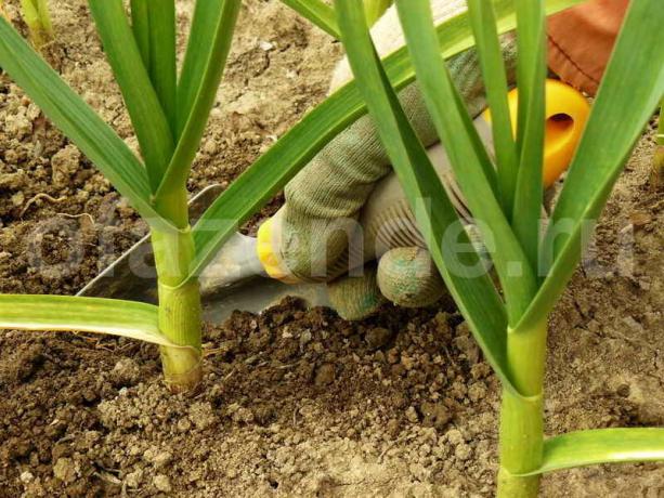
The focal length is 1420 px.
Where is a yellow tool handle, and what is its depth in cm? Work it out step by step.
Location: (396, 209)
Edge pixels: (267, 271), (588, 108)
Size in the image = √((588 − 267)² + (271 − 108)²) = 360 px
Real size ≈ 12.8 cm
Depth = focal length × real size ÷ size in the image = 1420 × 12.8 ÷ 360 = 50.5 cm
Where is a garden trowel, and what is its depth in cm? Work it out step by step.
Location: (381, 233)
Edge pixels: (78, 293), (585, 120)
Size in the image = √((585 − 78)² + (293 − 120)²) = 536 px
Real size ≈ 20.5 cm
Depth = focal length × real size ÷ size in the image = 1420 × 20.5 ÷ 536 = 54.3 cm
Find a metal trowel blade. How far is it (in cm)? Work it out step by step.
Location: (213, 304)
Edge pixels: (86, 285), (326, 291)
Size in the image = √((326 − 86)² + (291 − 285)²) = 240 px
Real size ≈ 9.3 cm
Depth = focal length × real size ÷ size in the image = 1420 × 9.3 ÷ 240 = 55.0 cm
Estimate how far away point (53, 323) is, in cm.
45.0
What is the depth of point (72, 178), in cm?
60.2
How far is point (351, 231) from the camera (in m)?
0.520
